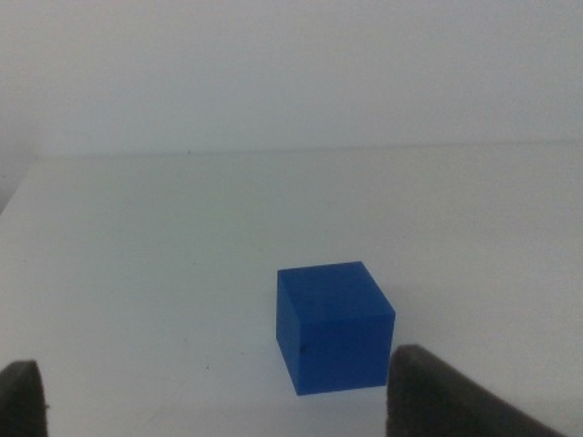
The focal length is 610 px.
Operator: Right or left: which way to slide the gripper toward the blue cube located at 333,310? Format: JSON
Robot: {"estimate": "right"}
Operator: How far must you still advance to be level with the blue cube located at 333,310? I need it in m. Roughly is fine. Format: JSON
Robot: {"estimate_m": 0.18}
